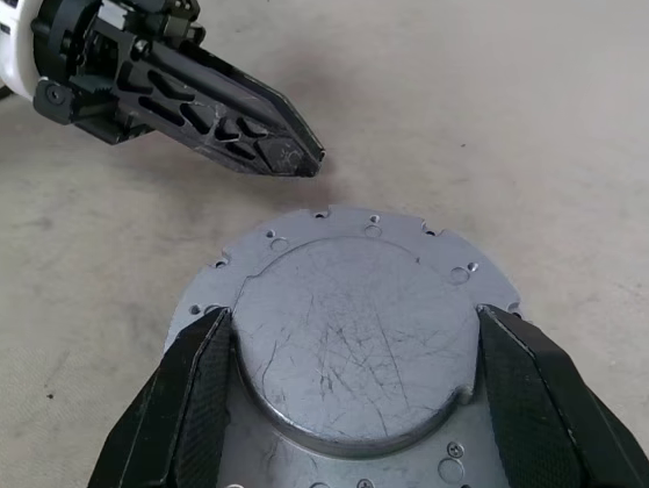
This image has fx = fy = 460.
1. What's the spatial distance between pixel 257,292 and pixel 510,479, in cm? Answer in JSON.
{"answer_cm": 5}
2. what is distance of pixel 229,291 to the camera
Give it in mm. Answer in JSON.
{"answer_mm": 95}
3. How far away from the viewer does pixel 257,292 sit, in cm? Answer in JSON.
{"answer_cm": 9}
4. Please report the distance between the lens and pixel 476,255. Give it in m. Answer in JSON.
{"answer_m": 0.10}
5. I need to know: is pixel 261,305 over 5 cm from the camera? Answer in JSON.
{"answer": true}
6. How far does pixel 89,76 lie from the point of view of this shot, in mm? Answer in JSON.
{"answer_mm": 107}
